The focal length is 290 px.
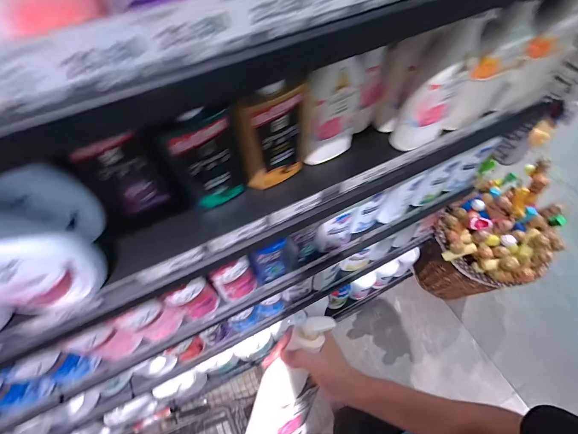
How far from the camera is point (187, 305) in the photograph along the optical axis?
0.634 metres

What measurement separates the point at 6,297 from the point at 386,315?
1.447m

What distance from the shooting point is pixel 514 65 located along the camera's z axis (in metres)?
0.517

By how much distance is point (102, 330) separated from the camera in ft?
1.761

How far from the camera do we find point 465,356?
4.392 ft

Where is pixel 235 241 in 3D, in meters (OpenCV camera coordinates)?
(-0.085, 0.039, 0.458)

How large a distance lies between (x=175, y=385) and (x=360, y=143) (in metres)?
1.041

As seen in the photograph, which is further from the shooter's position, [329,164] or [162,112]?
[329,164]

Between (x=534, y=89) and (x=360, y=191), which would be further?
(x=534, y=89)

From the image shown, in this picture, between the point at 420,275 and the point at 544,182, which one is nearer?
the point at 544,182

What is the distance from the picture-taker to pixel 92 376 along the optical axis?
25.18 inches

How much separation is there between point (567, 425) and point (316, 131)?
0.448 metres

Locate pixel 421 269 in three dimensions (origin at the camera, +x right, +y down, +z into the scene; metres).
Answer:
(0.698, 0.275, 1.512)

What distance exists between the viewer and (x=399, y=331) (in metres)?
1.431

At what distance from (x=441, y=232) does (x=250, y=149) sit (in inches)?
40.11

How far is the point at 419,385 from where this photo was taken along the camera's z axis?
1.350m

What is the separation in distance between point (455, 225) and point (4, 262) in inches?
50.67

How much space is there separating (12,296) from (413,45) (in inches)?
25.80

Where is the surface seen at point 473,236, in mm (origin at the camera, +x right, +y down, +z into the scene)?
(717, 74, 1115)

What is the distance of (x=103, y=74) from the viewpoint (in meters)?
0.196

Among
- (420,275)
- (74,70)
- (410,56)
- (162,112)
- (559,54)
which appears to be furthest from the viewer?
(420,275)

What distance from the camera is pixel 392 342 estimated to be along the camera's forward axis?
140.7 cm

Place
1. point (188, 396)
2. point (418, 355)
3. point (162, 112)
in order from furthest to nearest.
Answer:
1. point (418, 355)
2. point (188, 396)
3. point (162, 112)
